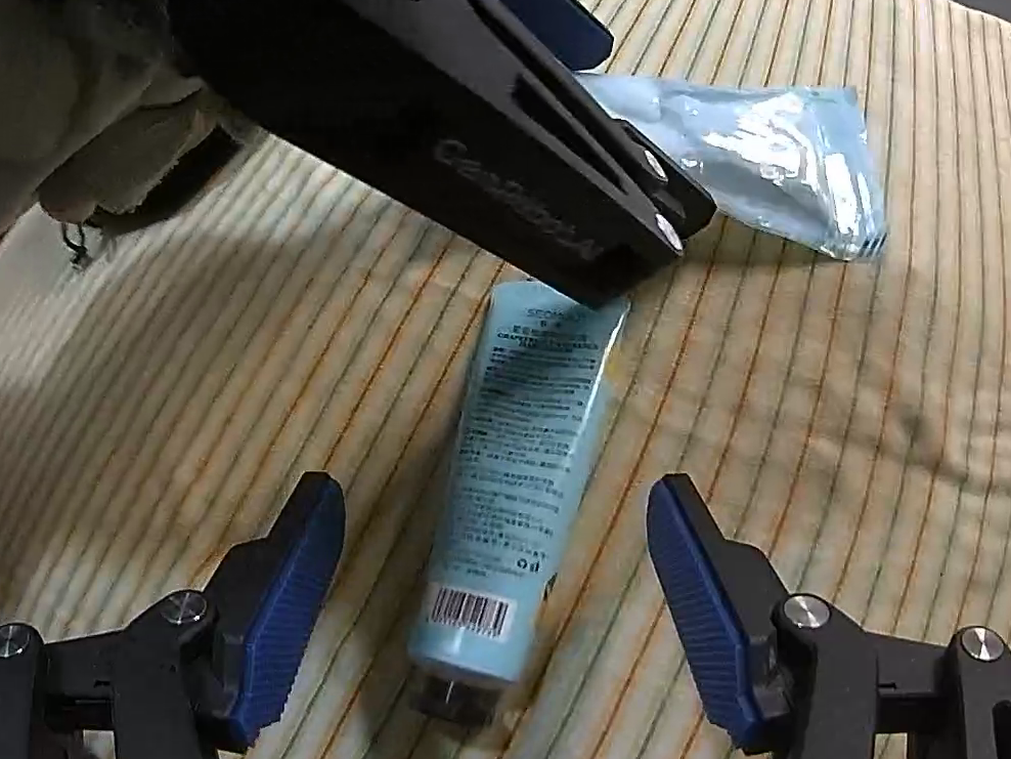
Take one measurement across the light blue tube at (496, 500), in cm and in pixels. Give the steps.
True size ≈ 2.7 cm
Edges: (448, 490), (572, 518)
Size in pixels = √((572 - 448)² + (518 - 490)²) = 127 px
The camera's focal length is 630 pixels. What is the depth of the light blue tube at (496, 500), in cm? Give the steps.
Distance from the camera = focal length × true size / size in pixels = 630 × 2.7 / 127 = 13.4 cm
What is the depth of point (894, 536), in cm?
11.3
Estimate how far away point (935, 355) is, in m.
0.132
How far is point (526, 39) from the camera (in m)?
0.102
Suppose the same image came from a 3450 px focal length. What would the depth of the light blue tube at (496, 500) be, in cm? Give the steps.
Distance from the camera = focal length × true size / size in pixels = 3450 × 2.7 / 127 = 73.3 cm
